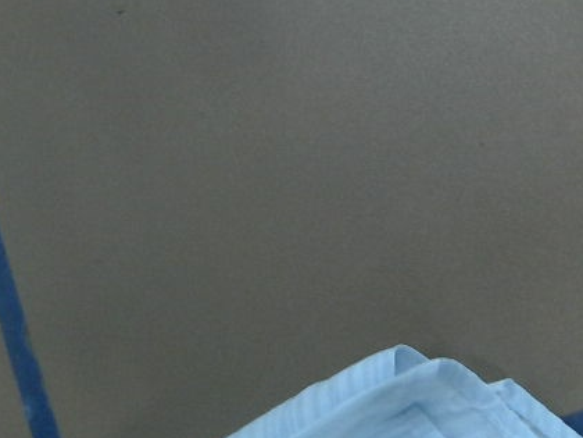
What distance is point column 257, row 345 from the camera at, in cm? 21.2cm
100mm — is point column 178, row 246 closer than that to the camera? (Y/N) N
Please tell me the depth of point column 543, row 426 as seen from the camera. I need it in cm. 19.2cm
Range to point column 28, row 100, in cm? 23.9cm
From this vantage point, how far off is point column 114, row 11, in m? 0.236m
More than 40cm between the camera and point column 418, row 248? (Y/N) N
